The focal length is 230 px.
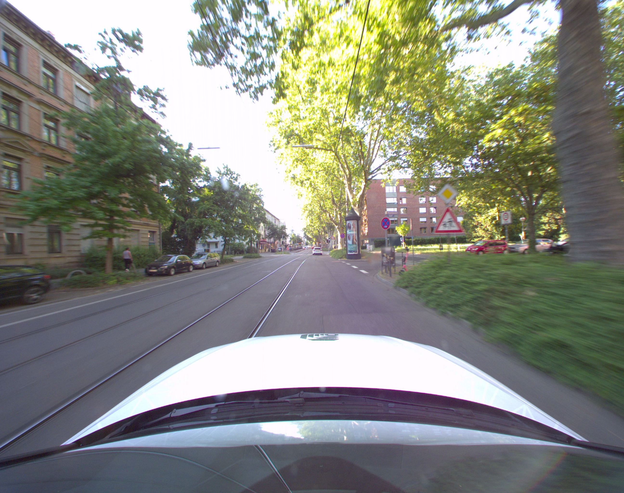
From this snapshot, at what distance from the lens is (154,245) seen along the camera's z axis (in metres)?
24.7

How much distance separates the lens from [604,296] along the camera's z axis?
2760mm

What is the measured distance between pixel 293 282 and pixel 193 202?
23867 millimetres

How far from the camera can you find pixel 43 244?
14393mm

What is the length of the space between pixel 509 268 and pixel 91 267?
22824mm

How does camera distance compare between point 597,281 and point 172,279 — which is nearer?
point 597,281

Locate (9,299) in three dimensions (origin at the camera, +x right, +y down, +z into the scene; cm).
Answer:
(-1009, 175, 768)

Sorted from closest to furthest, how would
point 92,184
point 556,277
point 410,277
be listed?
1. point 556,277
2. point 410,277
3. point 92,184

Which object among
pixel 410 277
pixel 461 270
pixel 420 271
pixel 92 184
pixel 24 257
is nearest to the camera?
pixel 461 270

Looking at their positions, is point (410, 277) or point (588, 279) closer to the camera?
point (588, 279)

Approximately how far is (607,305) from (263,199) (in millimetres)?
44132

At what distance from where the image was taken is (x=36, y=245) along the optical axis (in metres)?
14.0

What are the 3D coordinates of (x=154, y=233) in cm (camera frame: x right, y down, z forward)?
(-1721, -125, 2476)

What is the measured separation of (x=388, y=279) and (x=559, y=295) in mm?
5925

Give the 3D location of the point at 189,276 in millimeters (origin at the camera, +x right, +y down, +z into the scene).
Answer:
(-8001, 1962, 14731)

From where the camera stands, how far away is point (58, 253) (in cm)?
1539

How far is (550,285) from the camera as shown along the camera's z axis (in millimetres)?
3673

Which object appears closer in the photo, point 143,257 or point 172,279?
point 172,279

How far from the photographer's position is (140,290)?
9719mm

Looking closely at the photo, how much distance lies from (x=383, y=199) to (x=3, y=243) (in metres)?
69.0

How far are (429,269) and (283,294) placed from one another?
4359mm

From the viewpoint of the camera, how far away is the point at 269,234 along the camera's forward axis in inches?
2988

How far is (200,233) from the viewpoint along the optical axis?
32.4 metres
